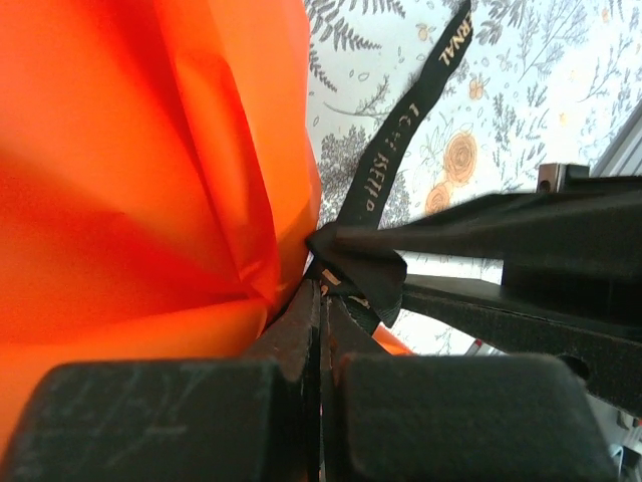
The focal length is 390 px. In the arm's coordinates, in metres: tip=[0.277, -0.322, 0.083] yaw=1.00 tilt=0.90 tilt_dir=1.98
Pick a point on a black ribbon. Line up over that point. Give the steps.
Black ribbon: at (368, 283)
Spot straight below the gripper: (299, 282)
Offset right in the picture ≈ 0.006 m
Offset up in the picture ≈ 0.007 m
Picture right, in the arm's axes = (cos(yaw), sin(yaw)) = (cos(1.00), sin(1.00)) = (0.540, 0.841)
Picture up, in the arm's axes = (-sin(yaw), cos(yaw)) = (-0.841, 0.540)
Move = offset right · picture right + offset up · picture up = 0.006 · (0.540, 0.841) + 0.007 · (-0.841, 0.540) = (-0.003, 0.009) m
Goal = tip + move = (0.277, -0.322) + (-0.003, 0.009) = (0.274, -0.313) m
Distance to move = √((-0.003)² + 0.009²) = 0.009 m
Lined up before moving (within 0.02 m)? 0.009 < 0.02, so yes
